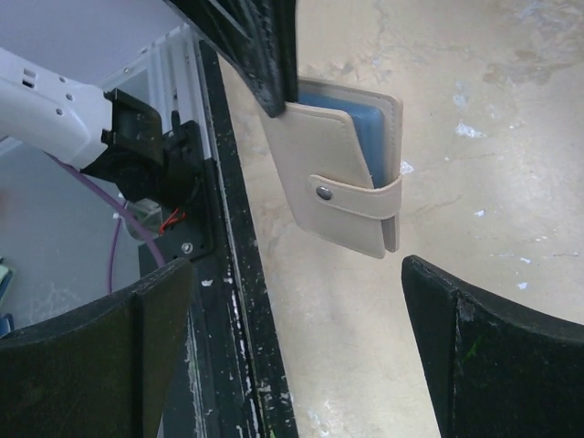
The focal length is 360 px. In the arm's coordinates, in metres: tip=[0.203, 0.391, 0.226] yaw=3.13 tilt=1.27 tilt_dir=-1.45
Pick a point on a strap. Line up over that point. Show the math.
Strap: pixel (365, 196)
Spot straight below the gripper: (384, 313)
Offset right in the image ≈ 0.026 m (as if seen from straight overhead; perspective puts the point's pixel left of the landing spot)
Offset up in the image ≈ 0.039 m
Image right, in the arm's axes = (cos(yaw), sin(yaw)) = (cos(3.13), sin(3.13)) = (-1.000, 0.012)
Image up, in the arm's axes = (-sin(yaw), cos(yaw)) = (-0.012, -1.000)
Move = offset right × image right + offset up × image up = 0.026 × (-1.000, 0.012) + 0.039 × (-0.012, -1.000) = (-0.026, -0.039) m
New position = tip + move = (0.203, 0.391) + (-0.026, -0.039) = (0.177, 0.352) m
Distance to move = √((-0.026)² + (-0.039)²) = 0.047 m
Lined up to begin with (within 0.02 m)? 0.047 ≥ 0.02, so no
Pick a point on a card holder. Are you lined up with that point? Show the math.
Card holder: pixel (343, 173)
Spot straight below the gripper: (384, 313)
Offset right in the image ≈ 0.017 m (as if seen from straight overhead; perspective puts the point's pixel left of the landing spot)
Offset up in the image ≈ 0.048 m
Image right, in the arm's axes = (cos(yaw), sin(yaw)) = (cos(3.13), sin(3.13)) = (-1.000, 0.012)
Image up, in the arm's axes = (-sin(yaw), cos(yaw)) = (-0.012, -1.000)
Move = offset right × image right + offset up × image up = 0.017 × (-1.000, 0.012) + 0.048 × (-0.012, -1.000) = (-0.018, -0.048) m
New position = tip + move = (0.203, 0.391) + (-0.018, -0.048) = (0.185, 0.343) m
Distance to move = √((-0.018)² + (-0.048)²) = 0.051 m
Lined up (within 0.02 m)? 0.051 ≥ 0.02, so no
